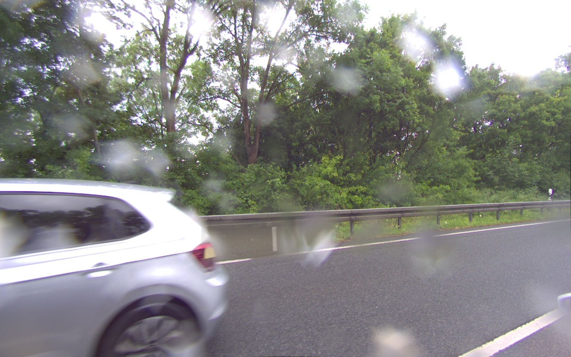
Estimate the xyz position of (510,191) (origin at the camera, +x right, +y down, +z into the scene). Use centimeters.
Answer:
(1374, 66, 1803)

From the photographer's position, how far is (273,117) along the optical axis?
14795 mm

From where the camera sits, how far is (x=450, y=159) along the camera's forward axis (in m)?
18.5

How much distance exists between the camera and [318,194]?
36.6 feet

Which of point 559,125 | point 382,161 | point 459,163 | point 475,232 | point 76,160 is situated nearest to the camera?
point 76,160

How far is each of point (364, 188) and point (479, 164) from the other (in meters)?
12.1

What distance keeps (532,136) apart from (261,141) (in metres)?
20.2

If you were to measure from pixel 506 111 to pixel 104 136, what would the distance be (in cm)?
2275

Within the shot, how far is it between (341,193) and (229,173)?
14.6ft

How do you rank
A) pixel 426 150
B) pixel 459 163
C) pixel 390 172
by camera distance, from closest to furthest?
1. pixel 390 172
2. pixel 426 150
3. pixel 459 163

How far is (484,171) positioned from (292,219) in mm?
17475

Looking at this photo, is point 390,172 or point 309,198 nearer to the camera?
point 309,198

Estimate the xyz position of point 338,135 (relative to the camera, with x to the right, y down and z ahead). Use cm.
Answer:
(227, -194, 1300)

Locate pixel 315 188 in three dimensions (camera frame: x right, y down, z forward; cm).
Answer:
(103, 26, 1070)

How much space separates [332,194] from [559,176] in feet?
65.8

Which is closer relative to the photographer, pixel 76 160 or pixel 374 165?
pixel 76 160

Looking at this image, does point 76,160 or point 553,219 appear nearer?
point 76,160

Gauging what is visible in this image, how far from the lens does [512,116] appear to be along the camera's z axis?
19.3 m

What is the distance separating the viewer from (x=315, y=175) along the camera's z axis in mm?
11920

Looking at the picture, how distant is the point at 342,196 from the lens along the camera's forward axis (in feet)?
39.8

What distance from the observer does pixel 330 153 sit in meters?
12.6

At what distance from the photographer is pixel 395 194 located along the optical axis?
43.0ft

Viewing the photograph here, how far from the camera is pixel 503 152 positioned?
1853cm
